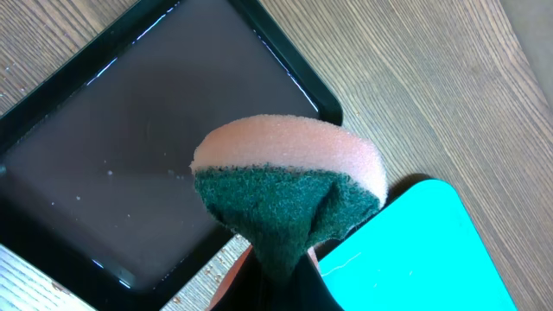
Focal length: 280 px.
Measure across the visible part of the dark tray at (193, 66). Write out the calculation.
Physical size ≈ 27.3 cm
Opposite edges: (31, 263), (272, 21)
Apparent size = √((272 - 31)² + (263 - 21)²) = 342 px
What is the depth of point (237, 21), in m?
0.26
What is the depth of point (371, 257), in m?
0.33
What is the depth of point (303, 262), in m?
0.08
